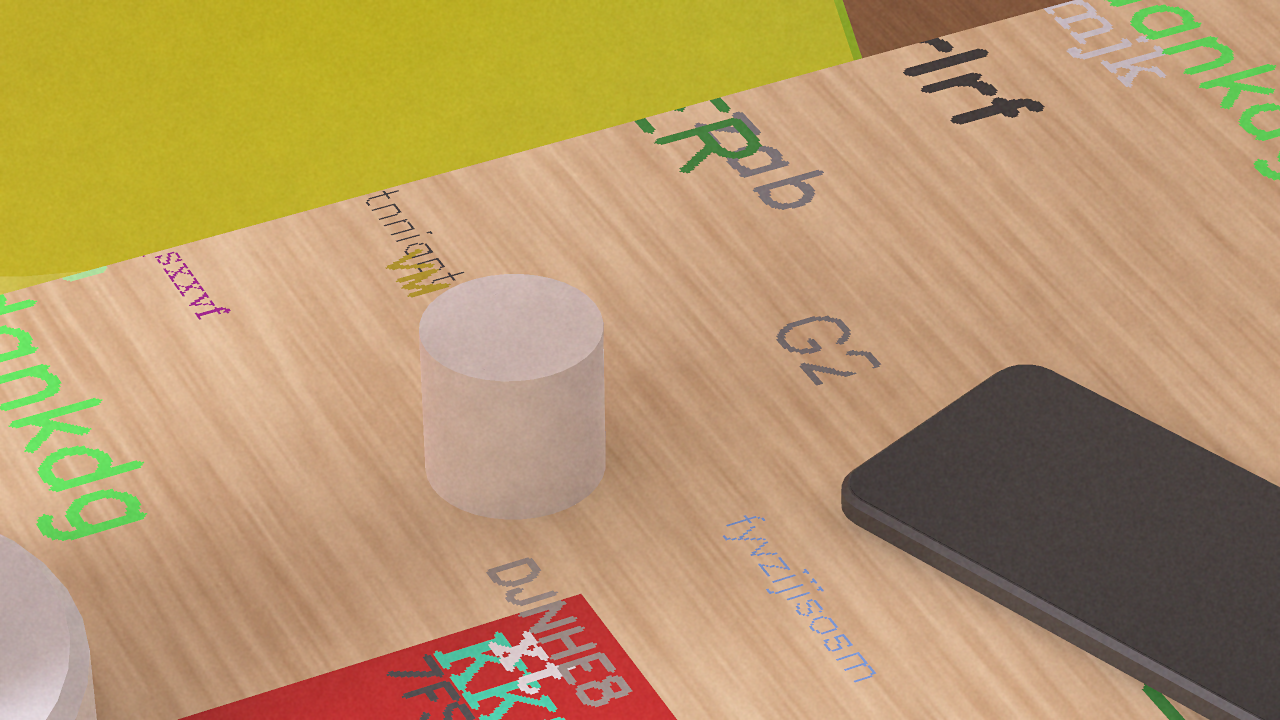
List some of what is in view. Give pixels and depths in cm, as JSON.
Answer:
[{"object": "cylinder", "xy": [513, 396], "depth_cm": 112.0}]

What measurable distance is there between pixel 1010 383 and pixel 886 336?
1.74 inches

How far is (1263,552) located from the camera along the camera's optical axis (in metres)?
1.115

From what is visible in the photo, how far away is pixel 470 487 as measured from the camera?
1139 millimetres

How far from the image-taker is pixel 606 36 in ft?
7.283

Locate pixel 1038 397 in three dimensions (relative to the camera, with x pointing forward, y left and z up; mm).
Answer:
(1166, -99, -9)

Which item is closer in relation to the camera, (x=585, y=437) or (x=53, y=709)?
(x=53, y=709)

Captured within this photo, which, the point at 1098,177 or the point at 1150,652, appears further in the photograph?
the point at 1098,177

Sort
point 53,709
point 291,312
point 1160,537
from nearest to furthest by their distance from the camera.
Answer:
1. point 53,709
2. point 1160,537
3. point 291,312

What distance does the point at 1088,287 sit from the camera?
1.218 m

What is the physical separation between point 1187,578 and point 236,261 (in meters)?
0.277

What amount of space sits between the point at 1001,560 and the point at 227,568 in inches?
7.30

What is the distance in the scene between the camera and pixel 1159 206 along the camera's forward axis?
1248 millimetres

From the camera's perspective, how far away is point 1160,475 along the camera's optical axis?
1.140 m

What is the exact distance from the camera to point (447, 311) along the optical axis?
3.742 feet

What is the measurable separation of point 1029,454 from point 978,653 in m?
0.068

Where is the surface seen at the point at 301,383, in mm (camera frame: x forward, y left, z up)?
(1188, 86, -6)

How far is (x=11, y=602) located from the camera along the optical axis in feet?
3.484
